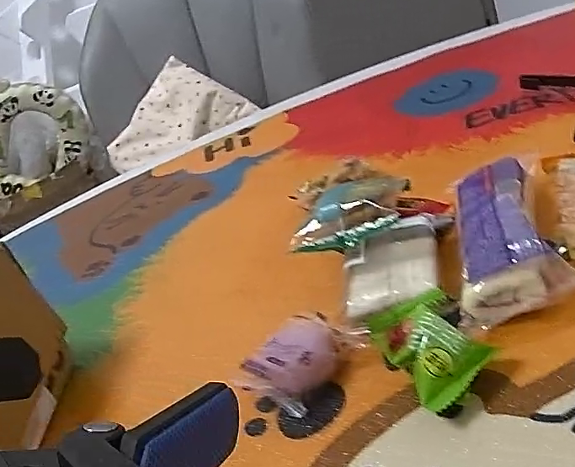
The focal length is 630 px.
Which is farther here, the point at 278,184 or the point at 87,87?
the point at 87,87

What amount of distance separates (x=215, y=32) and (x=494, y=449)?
1.081 metres

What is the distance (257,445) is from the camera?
304 millimetres

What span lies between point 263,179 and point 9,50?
5.913 ft

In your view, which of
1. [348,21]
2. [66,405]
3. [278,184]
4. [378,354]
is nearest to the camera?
[378,354]

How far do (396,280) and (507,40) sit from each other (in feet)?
1.325

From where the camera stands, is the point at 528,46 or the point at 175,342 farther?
the point at 528,46

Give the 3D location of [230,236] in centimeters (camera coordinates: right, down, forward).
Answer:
(-4.4, 0.2, 48.4)

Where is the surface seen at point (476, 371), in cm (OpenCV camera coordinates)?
(8.2, 6.1, 26.5)

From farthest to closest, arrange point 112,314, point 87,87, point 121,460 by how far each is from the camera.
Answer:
point 87,87
point 112,314
point 121,460

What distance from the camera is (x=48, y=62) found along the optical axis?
1.883 m

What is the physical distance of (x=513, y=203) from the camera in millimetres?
315

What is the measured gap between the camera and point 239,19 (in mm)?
1160

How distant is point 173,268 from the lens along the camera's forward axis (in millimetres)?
480

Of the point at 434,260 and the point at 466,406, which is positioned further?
the point at 434,260

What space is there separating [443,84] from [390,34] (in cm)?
162.3

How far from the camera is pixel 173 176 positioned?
0.630m

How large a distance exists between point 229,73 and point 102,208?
0.640 m

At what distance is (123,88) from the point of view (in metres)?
1.188

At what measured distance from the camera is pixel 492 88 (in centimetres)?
52.9

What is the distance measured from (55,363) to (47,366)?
0.023 m

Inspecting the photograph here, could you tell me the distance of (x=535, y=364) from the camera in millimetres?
274

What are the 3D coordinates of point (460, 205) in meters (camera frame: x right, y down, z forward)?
(0.100, -0.016, 0.358)
